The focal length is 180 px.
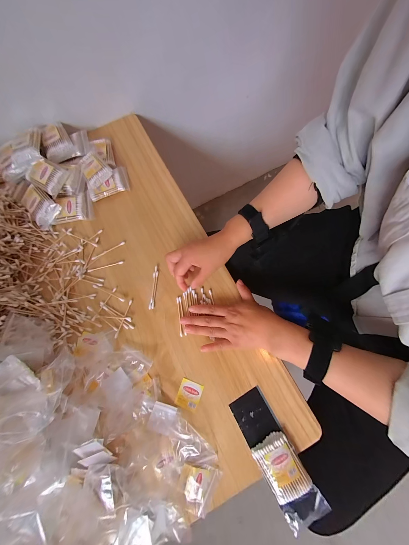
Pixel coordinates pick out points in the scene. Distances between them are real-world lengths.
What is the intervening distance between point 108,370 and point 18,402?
0.369 ft

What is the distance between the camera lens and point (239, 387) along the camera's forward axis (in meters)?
0.32

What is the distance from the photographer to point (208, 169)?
31.86 inches

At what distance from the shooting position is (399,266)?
17.0 cm

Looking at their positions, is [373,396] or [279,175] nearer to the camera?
[373,396]

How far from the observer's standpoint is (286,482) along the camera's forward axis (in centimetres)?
27.3

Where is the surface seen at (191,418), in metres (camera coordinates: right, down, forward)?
(-0.022, 0.244, 0.306)

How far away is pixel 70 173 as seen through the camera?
375 mm

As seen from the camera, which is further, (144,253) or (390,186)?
(144,253)

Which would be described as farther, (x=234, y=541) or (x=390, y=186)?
(x=234, y=541)

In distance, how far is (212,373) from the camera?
0.32 metres

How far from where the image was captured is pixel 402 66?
5.88 inches

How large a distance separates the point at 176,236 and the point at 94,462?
0.39 meters

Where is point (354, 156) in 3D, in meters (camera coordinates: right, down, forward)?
(0.187, -0.144, 0.229)

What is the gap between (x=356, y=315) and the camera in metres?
0.29

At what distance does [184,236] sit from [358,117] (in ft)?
0.97

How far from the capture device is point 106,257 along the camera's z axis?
0.37 meters

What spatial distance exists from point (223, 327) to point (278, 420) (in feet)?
0.57

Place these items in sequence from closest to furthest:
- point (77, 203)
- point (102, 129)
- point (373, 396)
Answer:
point (373, 396) → point (77, 203) → point (102, 129)

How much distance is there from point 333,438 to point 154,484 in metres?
0.46

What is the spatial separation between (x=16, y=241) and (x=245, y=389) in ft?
1.70

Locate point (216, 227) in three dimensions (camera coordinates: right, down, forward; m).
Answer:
(0.065, -0.253, 1.017)

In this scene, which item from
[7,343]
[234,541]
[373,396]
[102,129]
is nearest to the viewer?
[373,396]
